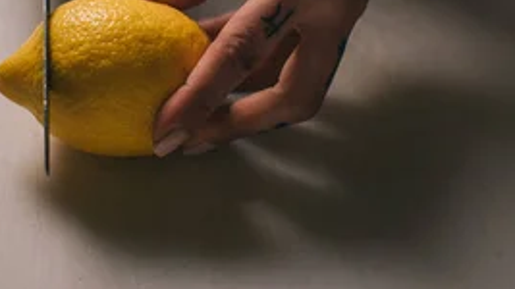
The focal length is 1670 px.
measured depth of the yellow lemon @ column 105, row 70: 0.70 m
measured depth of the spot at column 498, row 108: 0.78 m
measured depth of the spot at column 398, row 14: 0.82 m
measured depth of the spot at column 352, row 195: 0.73 m
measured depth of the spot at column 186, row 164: 0.74 m
